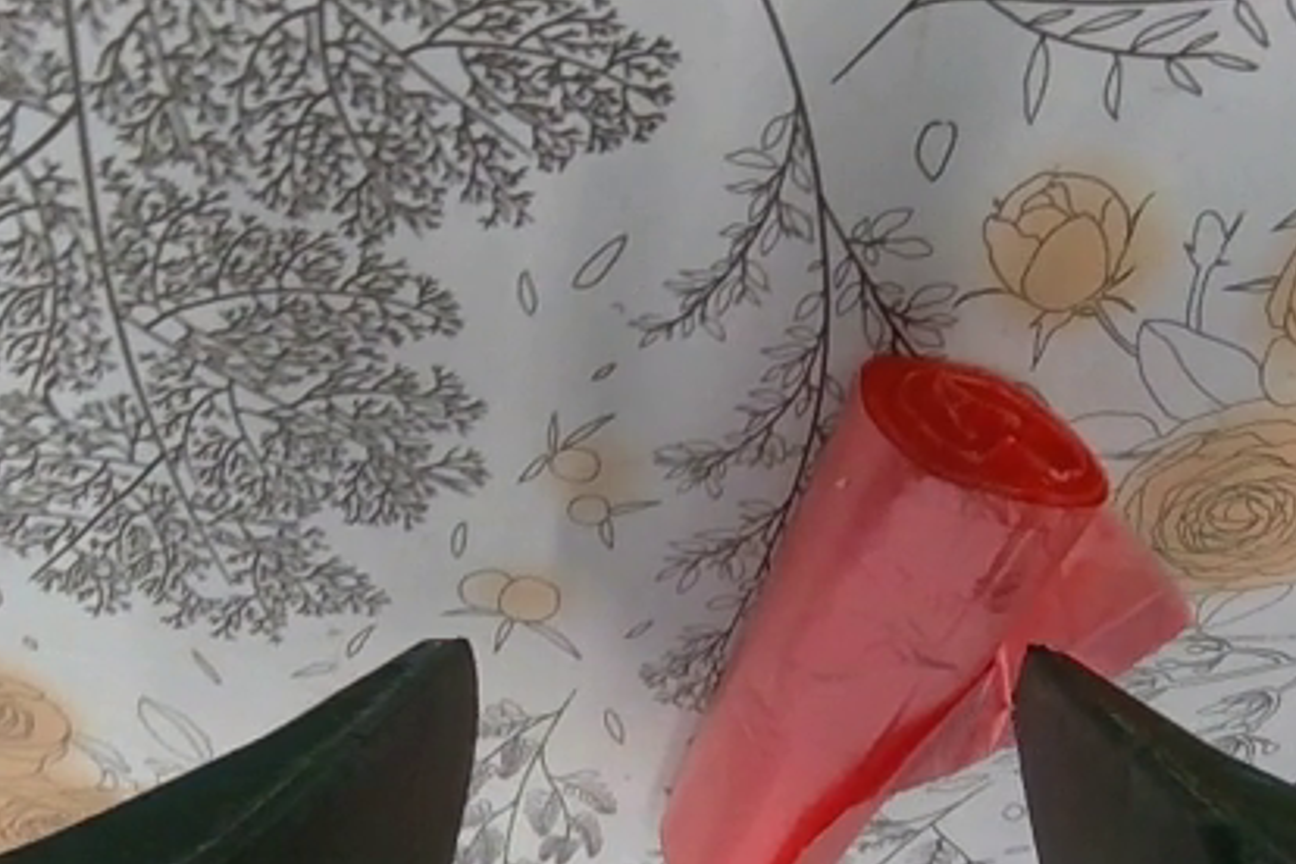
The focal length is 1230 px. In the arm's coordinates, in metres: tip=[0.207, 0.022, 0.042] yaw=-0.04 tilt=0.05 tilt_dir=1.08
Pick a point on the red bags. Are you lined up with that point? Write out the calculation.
Red bags: pixel (878, 640)
Going straight down, the gripper lands at: (745, 498)
Offset right in the image ≈ 0.016 m
Offset up in the image ≈ -0.002 m
Image right, in the arm's axes = (cos(yaw), sin(yaw)) = (cos(-0.04), sin(-0.04)) = (0.999, -0.040)
Image up, in the arm's axes = (-sin(yaw), cos(yaw)) = (0.040, 0.999)
Move = offset right × image right + offset up × image up = 0.016 × (0.999, -0.040) + (-0.002) × (0.040, 0.999) = (0.016, -0.003) m
Target = tip + move = (0.207, 0.022) + (0.016, -0.003) = (0.223, 0.019) m
Distance to move = √(0.016² + (-0.003)²) = 0.016 m
Lined up (within 0.02 m)? 0.016 < 0.02, so yes
